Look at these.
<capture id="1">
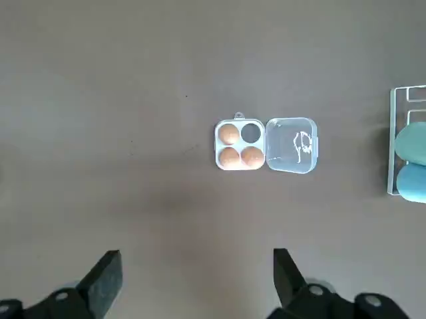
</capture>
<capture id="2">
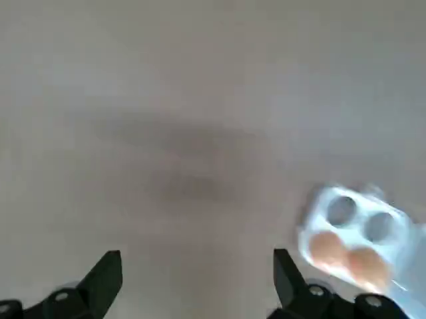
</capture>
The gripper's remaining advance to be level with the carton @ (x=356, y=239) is 6 inches.
